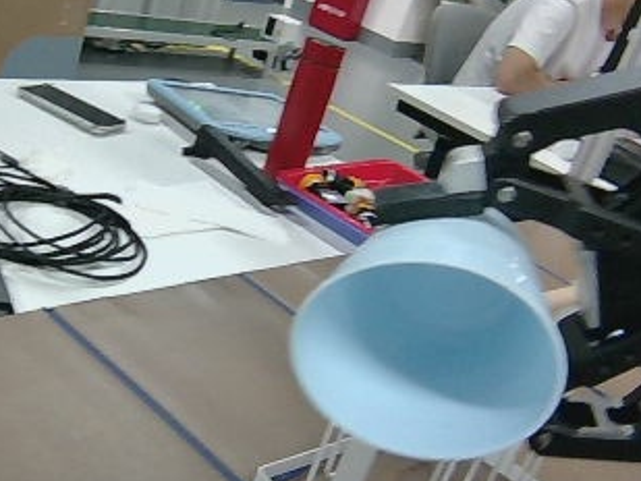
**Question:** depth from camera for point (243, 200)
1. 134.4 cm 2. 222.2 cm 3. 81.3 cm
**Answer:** 1

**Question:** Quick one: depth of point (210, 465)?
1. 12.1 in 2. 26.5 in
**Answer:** 2

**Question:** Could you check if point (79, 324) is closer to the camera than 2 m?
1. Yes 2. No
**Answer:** 1

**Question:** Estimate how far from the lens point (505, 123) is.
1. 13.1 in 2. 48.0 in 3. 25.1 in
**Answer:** 1

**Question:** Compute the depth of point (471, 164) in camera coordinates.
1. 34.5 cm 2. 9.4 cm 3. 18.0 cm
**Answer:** 1

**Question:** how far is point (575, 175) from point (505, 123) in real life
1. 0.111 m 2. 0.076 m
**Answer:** 1

